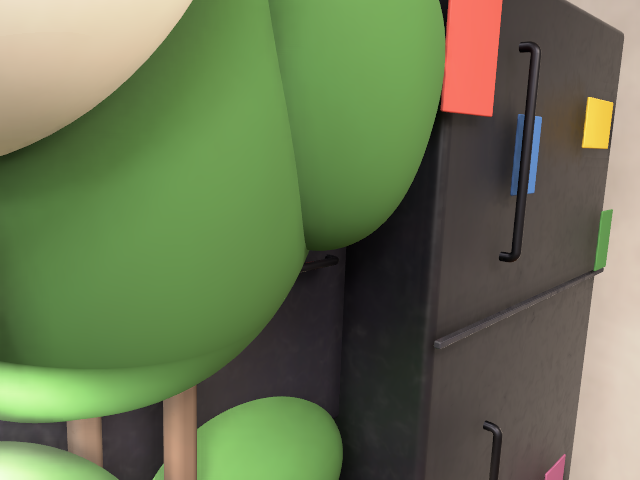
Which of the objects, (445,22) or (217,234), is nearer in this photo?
(217,234)

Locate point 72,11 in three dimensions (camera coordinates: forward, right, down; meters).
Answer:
(0.264, -0.115, -0.106)

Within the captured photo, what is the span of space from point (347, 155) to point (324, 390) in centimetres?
52.7

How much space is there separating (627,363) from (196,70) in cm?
178.8

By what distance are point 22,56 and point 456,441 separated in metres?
0.897

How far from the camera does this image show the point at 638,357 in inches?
69.02

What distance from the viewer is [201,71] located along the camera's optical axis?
0.426m

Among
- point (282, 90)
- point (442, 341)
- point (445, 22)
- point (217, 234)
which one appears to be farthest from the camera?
point (442, 341)

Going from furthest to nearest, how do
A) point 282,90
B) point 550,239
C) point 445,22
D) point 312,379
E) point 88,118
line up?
point 550,239, point 312,379, point 445,22, point 282,90, point 88,118

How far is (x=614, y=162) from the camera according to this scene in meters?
1.740

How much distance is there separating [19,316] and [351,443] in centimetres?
69.0

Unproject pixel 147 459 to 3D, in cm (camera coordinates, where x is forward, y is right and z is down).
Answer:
(70.8, -21.5, 27.3)

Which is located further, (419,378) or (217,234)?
(419,378)

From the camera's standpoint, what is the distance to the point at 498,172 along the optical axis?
0.931 metres

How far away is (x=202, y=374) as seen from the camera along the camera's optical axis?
0.546m

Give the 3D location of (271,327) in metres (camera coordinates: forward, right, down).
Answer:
(0.836, -0.071, 0.129)

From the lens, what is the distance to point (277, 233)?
0.531m

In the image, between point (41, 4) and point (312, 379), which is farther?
point (312, 379)

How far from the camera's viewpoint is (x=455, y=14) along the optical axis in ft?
2.344

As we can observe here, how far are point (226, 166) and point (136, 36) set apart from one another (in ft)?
0.497

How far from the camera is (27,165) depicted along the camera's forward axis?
37.9 centimetres

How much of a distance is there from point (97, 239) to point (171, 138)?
0.295ft

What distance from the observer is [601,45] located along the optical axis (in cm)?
120.5
